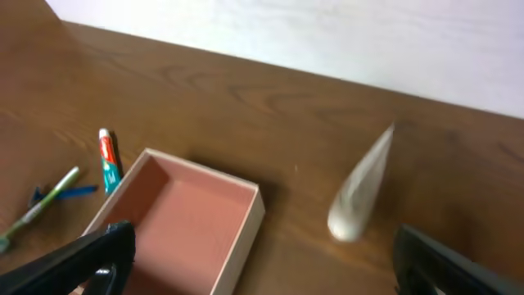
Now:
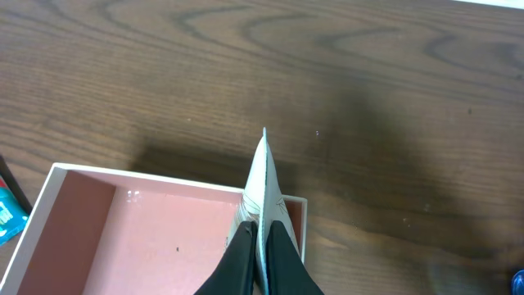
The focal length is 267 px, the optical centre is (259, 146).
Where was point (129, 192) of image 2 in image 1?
[175, 182]
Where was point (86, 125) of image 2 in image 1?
[164, 141]
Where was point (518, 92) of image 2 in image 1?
[457, 167]
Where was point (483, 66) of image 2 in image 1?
[433, 146]
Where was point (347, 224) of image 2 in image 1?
[300, 229]
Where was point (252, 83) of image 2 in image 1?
[265, 132]
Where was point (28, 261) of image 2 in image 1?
[123, 189]
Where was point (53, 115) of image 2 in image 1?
[149, 132]
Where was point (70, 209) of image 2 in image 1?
[145, 174]
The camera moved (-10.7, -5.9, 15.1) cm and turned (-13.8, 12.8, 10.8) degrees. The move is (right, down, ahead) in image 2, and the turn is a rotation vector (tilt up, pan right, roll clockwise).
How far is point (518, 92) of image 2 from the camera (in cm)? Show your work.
In image 1: (457, 167)
Lens distortion: small
Corrected for the turn = (457, 167) rotated by (13.8, -12.8, -10.8) degrees = (375, 75)
Shift in x = 375 − 518 = -143 px
Pixels from centre = 375 − 259 = 116 px
Depth = (focal length × move right − pixels from centre × move ahead) / shift = (267 × (-10.7) − 116 × 15.1) / (-143) = (-2856.9 − 1751.6) / (-143) = -4608.5 / (-143) = 32.2 cm
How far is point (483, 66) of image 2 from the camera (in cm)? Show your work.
In image 1: (433, 146)
Lens distortion: small
Corrected for the turn = (433, 146) rotated by (13.8, -12.8, -10.8) degrees = (354, 59)
Shift in x = 354 − 483 = -129 px
Pixels from centre = 354 − 259 = 95 px
Depth = (focal length × move right − pixels from centre × move ahead) / shift = (267 × (-10.7) − 95 × 15.1) / (-129) = (-2856.9 − 1434.5) / (-129) = -4291.4 / (-129) = 33.3 cm
